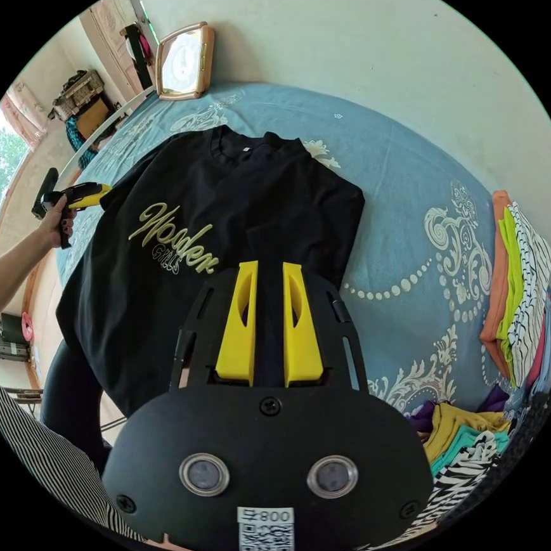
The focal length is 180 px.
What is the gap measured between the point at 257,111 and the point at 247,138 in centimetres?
20.3

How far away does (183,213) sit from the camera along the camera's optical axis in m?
0.430

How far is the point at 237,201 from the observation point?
0.418 m

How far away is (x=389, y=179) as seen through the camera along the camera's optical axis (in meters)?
0.402

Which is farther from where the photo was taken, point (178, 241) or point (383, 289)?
point (178, 241)

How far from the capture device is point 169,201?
0.447 meters

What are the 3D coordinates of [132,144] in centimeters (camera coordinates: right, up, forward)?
(-77.1, 70.3, 60.4)

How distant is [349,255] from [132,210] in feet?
2.169

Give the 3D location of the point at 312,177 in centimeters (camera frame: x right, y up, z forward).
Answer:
(9.4, 24.6, 40.5)

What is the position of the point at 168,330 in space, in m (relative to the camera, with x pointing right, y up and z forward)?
(-0.242, -0.125, 0.350)

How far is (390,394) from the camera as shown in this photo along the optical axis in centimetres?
28.3

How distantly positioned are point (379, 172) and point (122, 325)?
2.725 ft

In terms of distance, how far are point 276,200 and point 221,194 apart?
150 millimetres

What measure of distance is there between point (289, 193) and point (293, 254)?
0.527 ft

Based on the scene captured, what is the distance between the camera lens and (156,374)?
1.038ft

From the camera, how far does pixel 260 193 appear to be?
415mm

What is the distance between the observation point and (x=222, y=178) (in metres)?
0.444

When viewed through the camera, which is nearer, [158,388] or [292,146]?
[158,388]

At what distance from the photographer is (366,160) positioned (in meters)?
0.423

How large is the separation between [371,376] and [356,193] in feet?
1.390

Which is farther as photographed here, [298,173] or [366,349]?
[298,173]
